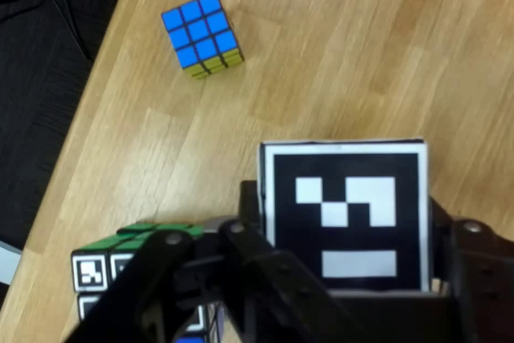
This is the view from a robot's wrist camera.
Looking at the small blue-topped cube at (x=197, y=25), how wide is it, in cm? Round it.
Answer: 3
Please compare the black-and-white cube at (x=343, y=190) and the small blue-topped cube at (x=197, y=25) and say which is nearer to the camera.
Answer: black-and-white cube
